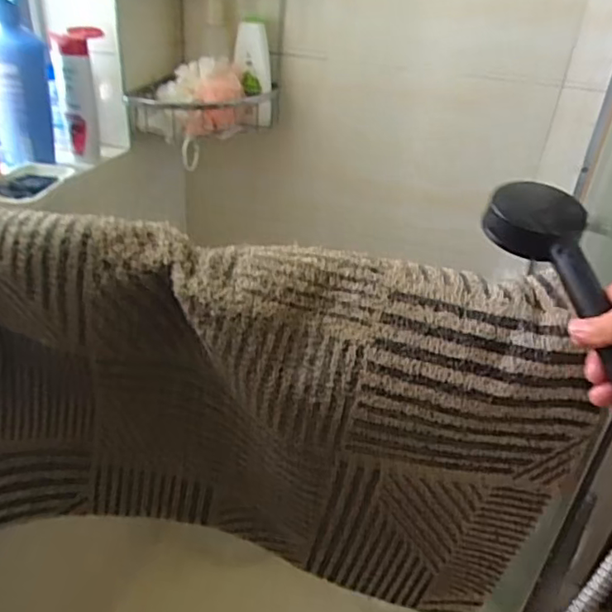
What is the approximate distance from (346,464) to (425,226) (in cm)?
57.2

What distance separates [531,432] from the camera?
574 millimetres

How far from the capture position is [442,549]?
0.708 m

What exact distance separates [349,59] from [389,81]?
0.078m

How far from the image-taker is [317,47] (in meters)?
0.970

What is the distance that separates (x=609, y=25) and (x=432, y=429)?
2.255ft

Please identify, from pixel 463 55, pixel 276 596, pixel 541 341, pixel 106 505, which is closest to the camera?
pixel 541 341

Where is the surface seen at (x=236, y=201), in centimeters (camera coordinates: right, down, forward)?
(-13.0, -19.6, 107.5)

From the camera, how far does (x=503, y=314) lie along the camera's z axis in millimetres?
552

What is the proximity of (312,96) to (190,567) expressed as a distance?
39.43 inches

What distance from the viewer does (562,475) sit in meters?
0.610

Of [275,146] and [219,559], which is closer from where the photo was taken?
[275,146]

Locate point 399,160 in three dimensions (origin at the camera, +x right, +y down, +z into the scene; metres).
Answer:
(0.167, -0.261, 1.029)

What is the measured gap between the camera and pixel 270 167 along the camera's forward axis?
104.0 centimetres

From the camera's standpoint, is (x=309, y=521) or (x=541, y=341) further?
(x=309, y=521)

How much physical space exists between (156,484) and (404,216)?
634 mm

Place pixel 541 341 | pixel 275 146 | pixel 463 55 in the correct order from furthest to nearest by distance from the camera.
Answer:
pixel 275 146 → pixel 463 55 → pixel 541 341

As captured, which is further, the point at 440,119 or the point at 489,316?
the point at 440,119

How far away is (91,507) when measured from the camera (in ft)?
2.666

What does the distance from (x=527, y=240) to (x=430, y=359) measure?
0.471 ft

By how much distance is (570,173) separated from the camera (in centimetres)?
93.5

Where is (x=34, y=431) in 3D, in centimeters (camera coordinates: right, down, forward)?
(-35.0, 16.1, 73.7)

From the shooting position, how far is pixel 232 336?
573mm
